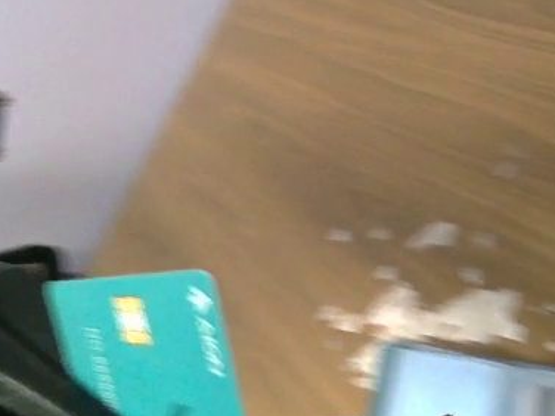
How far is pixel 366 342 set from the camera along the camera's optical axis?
1.072 feet

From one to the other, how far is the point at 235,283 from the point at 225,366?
1.102 feet

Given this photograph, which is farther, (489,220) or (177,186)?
(177,186)

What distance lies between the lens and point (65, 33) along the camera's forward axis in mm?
628

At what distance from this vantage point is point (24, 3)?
1.978ft

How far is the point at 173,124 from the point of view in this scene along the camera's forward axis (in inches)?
25.60

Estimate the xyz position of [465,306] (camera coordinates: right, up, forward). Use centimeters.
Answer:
(9.6, -5.0, 28.6)

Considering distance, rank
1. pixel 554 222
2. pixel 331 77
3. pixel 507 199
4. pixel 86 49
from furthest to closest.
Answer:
pixel 86 49
pixel 331 77
pixel 507 199
pixel 554 222

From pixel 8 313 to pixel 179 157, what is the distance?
0.46 m

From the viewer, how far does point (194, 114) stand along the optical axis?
2.032 feet

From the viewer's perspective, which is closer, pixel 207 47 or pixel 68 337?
pixel 68 337

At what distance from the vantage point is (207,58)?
2.114ft

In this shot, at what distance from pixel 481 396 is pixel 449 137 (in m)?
0.15

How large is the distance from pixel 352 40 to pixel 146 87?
1.011 feet

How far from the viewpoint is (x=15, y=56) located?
24.22 inches

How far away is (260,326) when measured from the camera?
0.41 m

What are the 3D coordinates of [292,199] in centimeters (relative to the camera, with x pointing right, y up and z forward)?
(1.2, 0.5, 43.2)

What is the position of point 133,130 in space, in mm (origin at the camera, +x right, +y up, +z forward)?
(-167, 89, 691)

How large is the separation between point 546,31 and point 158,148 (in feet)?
1.46

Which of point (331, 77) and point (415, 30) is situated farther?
point (331, 77)

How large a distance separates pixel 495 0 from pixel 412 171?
0.375 ft

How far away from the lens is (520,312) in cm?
26.3

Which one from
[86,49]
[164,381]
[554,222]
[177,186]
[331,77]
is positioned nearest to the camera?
[164,381]
